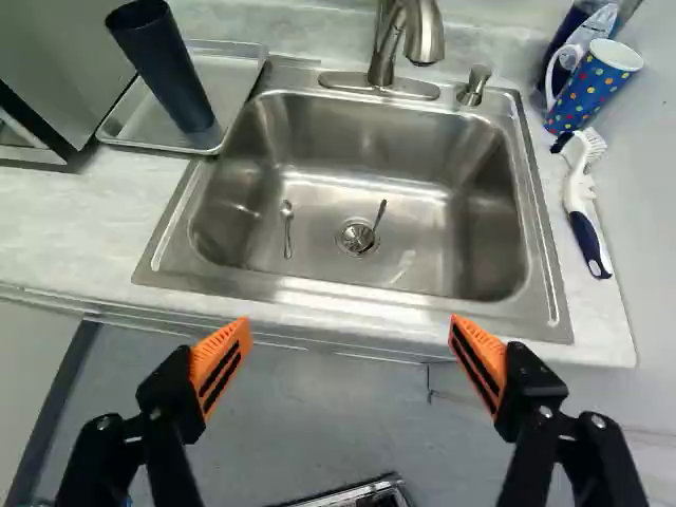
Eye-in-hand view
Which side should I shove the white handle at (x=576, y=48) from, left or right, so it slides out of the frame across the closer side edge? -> left
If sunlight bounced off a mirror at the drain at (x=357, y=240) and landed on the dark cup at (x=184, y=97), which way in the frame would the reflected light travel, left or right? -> left
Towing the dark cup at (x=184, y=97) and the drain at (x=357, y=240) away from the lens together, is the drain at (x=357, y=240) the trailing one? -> no
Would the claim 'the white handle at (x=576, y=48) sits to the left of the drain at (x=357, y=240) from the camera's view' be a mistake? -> yes
